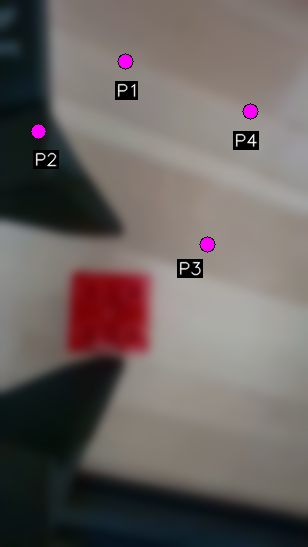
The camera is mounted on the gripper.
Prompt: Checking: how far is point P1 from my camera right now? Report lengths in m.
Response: 0.139

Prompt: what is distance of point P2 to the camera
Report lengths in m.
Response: 0.039

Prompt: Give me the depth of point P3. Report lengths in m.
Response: 0.139

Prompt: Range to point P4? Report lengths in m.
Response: 0.149

